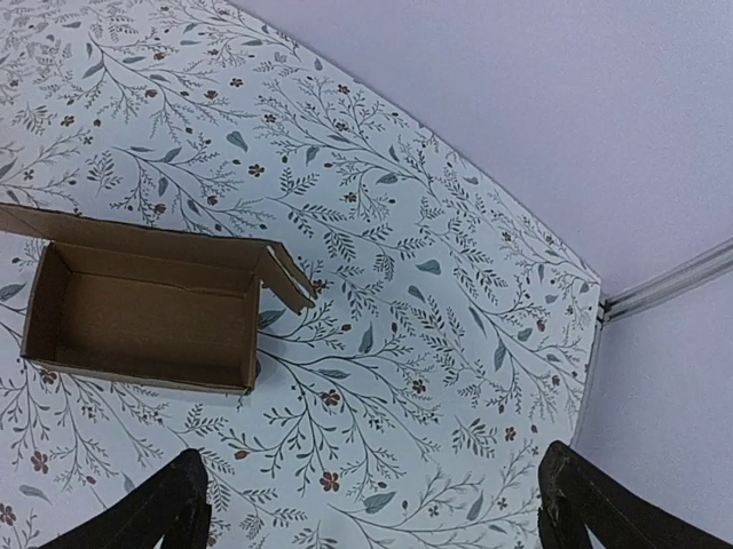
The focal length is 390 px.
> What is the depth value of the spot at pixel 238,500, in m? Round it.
0.27 meters.
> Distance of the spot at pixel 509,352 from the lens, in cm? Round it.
43 centimeters.
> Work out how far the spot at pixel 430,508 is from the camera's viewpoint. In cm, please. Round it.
32 centimeters.
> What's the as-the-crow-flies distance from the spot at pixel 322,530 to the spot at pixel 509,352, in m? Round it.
0.28 meters.
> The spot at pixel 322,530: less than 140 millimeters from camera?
No.
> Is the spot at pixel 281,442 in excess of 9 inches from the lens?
Yes.
